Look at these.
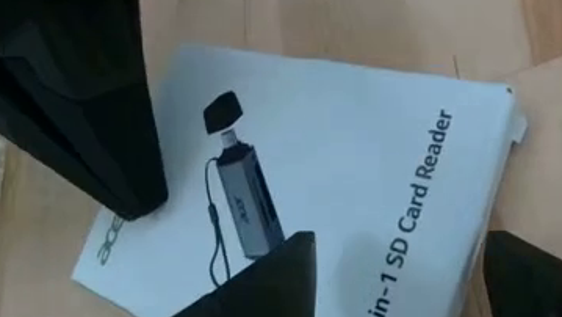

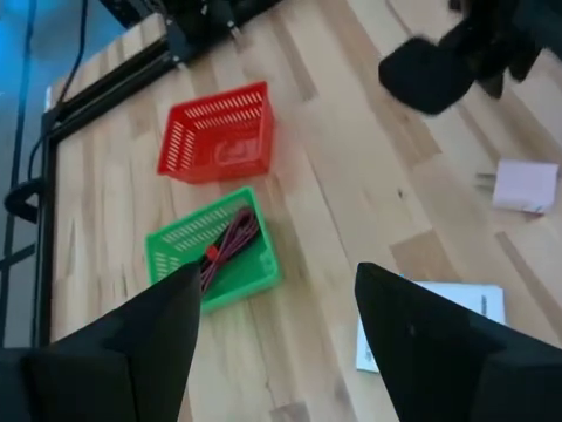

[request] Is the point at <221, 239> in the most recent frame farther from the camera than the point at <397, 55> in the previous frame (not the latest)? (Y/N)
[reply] Y.
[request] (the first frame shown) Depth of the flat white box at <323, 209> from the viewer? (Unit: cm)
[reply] 12.6
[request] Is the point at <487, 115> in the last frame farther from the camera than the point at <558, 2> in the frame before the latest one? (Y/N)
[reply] Y.
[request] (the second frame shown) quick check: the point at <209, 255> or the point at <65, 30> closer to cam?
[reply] point at <209, 255>
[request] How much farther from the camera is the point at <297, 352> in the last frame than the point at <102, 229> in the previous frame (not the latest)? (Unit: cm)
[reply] 21.8
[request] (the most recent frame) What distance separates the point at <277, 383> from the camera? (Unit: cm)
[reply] 38.6
